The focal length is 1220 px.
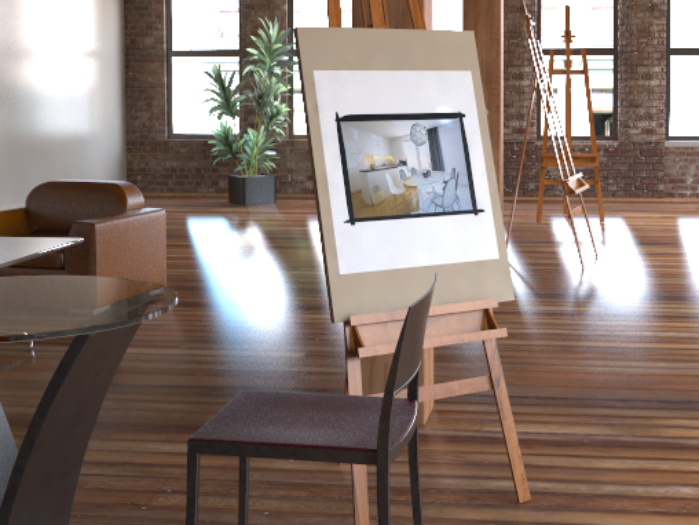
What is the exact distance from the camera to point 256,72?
554 inches

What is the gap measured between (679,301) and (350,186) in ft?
14.0

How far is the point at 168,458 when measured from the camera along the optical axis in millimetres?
4649

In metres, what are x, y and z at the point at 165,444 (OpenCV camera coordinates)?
(-0.70, 0.69, 4.82)

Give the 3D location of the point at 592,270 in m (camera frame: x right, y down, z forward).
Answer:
(1.77, 0.06, 8.82)

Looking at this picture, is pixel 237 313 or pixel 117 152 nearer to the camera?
pixel 237 313

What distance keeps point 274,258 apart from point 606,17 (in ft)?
19.8

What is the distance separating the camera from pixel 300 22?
14343 mm

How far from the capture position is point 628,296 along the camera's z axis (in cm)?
776

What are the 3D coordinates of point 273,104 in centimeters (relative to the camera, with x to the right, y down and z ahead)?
(-86, -178, 1367)

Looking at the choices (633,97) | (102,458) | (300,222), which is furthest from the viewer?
(633,97)

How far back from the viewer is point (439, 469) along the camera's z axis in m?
4.45

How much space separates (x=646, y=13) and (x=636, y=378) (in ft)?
28.3

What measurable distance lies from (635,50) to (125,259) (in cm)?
784

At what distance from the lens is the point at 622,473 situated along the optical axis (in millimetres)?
4354

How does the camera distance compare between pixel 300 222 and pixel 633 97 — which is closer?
pixel 300 222

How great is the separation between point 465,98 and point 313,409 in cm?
187

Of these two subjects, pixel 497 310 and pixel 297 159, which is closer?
pixel 497 310

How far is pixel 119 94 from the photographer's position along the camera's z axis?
1450 cm

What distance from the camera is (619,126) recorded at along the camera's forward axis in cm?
1369

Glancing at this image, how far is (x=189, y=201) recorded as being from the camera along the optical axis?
14.1 meters

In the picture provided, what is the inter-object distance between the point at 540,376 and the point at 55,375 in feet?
11.7

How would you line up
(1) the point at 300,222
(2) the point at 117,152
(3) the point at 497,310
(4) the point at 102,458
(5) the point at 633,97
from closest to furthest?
(4) the point at 102,458, (3) the point at 497,310, (1) the point at 300,222, (5) the point at 633,97, (2) the point at 117,152
